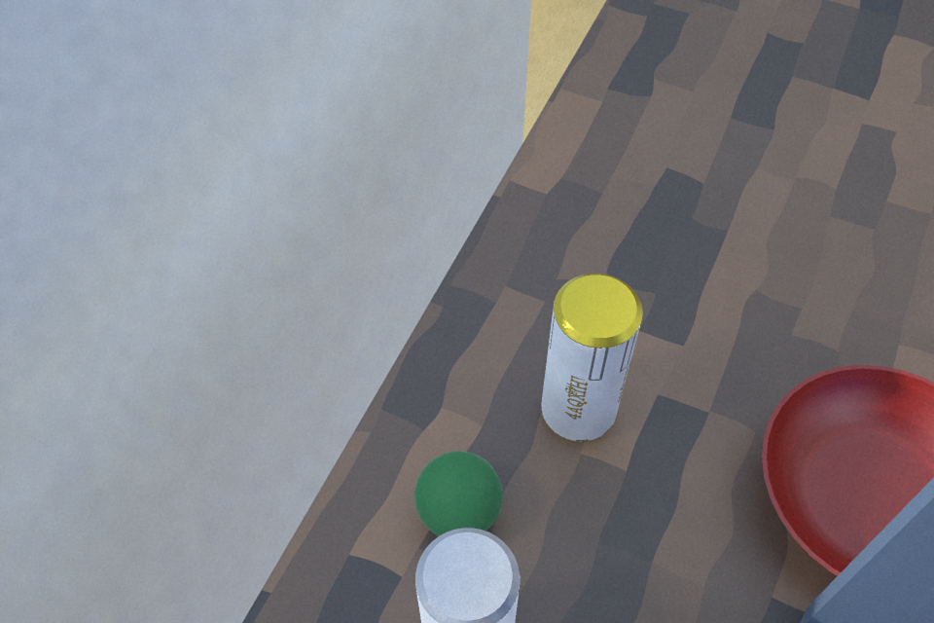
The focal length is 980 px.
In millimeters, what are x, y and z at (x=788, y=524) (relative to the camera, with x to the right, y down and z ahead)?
(201, 133, 609)

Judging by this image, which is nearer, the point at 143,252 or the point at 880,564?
the point at 880,564

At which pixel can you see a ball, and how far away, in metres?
(458, 493), 0.599 metres

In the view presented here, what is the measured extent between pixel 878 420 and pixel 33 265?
0.577 metres

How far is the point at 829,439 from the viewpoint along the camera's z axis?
67.3 centimetres

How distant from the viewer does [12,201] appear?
1.946 feet

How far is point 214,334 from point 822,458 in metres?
0.533

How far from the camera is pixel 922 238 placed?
774mm

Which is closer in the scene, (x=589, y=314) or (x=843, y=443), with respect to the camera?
(x=589, y=314)

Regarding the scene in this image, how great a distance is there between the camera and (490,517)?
0.610m

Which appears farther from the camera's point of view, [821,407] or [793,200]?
[793,200]

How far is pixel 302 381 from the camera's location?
1138 mm

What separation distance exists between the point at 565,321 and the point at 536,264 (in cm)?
19.3

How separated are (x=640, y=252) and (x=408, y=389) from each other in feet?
0.710

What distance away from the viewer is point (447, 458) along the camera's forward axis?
2.022ft

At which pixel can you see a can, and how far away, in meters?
(589, 354), 0.577 meters

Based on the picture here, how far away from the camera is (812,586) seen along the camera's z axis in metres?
0.622

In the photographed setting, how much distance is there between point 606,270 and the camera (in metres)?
0.759

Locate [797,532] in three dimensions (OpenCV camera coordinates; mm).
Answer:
(208, 140, 615)
